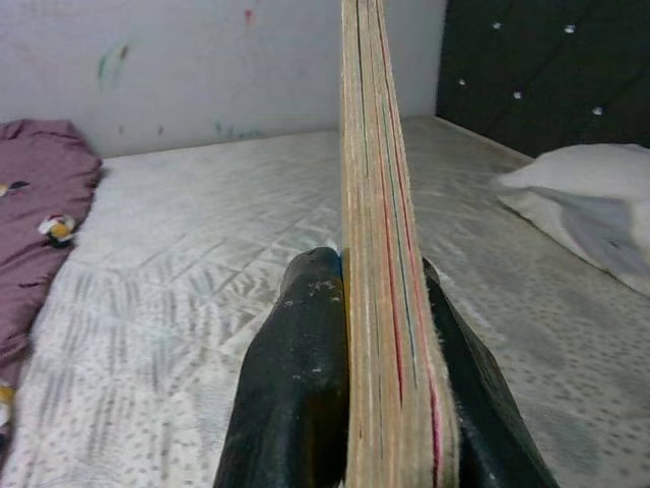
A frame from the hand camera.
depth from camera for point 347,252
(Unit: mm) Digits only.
79
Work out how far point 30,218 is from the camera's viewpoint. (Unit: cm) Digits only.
87.3
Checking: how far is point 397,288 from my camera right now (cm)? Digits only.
6.8
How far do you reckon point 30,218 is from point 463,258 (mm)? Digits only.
891
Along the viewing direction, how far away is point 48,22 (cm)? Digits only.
109.4
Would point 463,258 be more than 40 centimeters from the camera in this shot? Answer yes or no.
Yes
